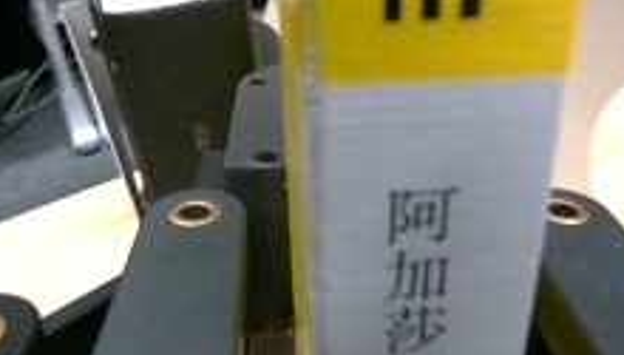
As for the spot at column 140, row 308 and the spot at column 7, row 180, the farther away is the spot at column 7, row 180.
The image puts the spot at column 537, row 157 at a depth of 50 mm.
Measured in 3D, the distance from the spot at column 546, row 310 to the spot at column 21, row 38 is 2082 mm.
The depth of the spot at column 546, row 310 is 70 mm.
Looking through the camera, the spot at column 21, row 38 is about 1877 mm away.
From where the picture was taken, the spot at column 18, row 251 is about 404 mm away.
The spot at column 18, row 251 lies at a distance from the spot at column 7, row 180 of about 1346 mm.
